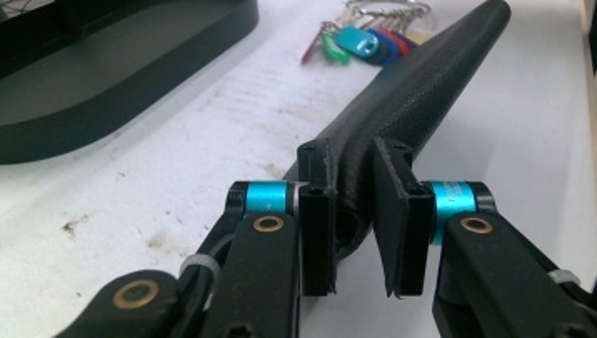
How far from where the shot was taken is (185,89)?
290 mm

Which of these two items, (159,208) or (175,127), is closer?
(159,208)

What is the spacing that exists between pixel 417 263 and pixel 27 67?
0.367m

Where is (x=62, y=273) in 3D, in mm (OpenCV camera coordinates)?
(-115, 51, 184)

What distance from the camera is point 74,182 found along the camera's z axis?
0.742 ft

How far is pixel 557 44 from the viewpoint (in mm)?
322

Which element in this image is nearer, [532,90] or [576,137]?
[576,137]

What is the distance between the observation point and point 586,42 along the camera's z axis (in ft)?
1.054

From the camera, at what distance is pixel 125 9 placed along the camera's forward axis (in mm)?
389

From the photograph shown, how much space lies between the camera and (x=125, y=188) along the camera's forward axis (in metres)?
0.220

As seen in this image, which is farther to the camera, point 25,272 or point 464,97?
point 464,97

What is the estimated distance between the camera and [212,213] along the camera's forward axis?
8.05 inches

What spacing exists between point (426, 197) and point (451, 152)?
16.9 centimetres

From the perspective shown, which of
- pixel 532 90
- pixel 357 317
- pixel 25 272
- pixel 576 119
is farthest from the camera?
pixel 532 90

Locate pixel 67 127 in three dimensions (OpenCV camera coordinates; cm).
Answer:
(-14.4, -2.6, 23.4)

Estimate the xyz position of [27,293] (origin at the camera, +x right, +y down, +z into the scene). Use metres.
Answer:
(-0.127, 0.059, 0.178)

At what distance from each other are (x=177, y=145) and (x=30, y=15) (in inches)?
8.11

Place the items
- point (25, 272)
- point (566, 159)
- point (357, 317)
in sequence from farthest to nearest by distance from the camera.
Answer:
point (566, 159), point (25, 272), point (357, 317)

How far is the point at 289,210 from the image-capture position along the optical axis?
8.4cm

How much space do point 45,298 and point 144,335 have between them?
16.3 cm

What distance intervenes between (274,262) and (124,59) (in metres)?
0.323

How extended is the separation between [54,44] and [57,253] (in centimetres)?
23.9

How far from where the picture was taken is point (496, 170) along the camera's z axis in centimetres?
21.6
